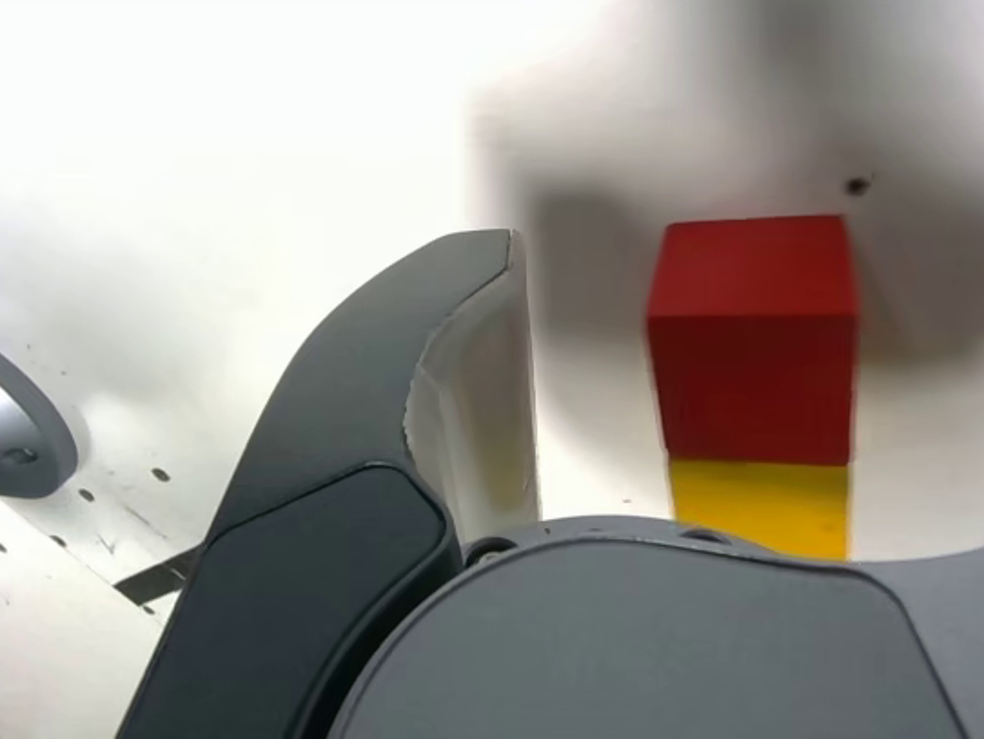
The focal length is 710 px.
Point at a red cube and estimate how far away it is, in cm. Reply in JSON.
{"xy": [754, 336], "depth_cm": 14.1}
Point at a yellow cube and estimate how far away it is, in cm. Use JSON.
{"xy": [759, 507], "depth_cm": 16.4}
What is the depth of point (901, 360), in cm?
17.8
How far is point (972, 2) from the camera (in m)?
0.132
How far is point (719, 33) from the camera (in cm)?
14.8
